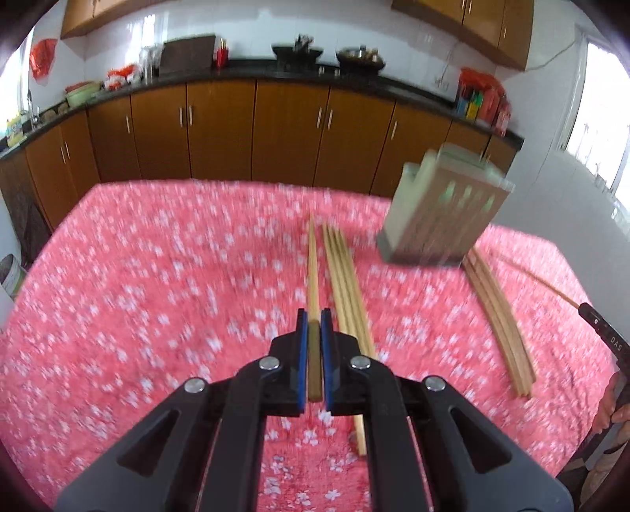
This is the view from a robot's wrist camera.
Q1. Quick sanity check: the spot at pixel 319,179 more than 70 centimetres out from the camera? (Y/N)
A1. Y

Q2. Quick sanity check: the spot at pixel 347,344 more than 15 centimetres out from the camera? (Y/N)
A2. N

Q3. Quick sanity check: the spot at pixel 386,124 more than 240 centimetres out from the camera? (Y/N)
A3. N

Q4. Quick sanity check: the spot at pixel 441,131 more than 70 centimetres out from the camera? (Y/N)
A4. Y

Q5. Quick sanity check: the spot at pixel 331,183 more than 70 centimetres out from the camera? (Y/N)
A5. Y

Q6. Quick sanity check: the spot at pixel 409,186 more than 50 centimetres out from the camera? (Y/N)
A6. N

